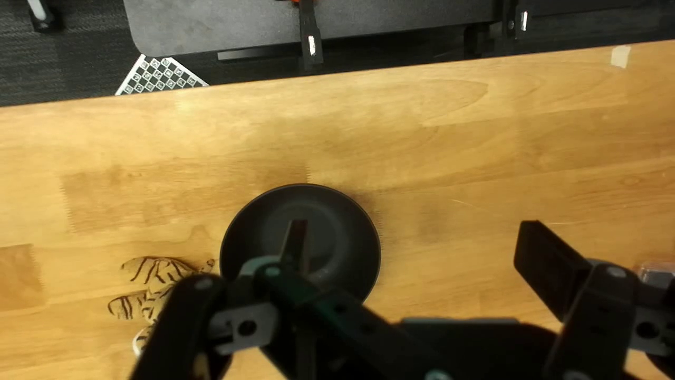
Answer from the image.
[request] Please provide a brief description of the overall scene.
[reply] The photograph looks down on a light wooden tabletop, with dark robotic hardware intruding along the lower edge. A black dish and a striped animal figure rest on the table, both partly hidden by the hardware. Beyond the far edge of the table are dark equipment and part of a black-and-white patterned board.
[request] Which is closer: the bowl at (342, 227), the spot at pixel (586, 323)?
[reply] The spot at pixel (586, 323)
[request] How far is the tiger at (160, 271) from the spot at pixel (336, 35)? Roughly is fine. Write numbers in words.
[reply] Thirteen inches
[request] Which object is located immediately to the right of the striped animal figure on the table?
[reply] The black bowl
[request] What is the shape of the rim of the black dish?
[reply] Round
